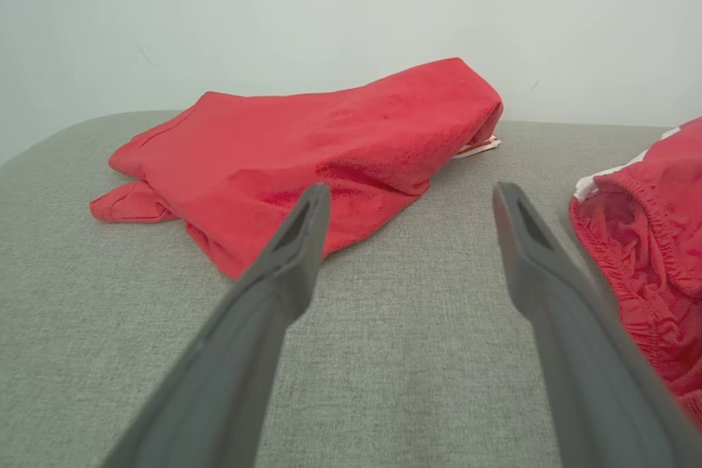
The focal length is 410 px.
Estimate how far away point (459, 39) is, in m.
0.61
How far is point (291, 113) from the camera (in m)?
0.39
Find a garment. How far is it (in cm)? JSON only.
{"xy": [248, 130], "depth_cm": 36.3}
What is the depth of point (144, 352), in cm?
20.5
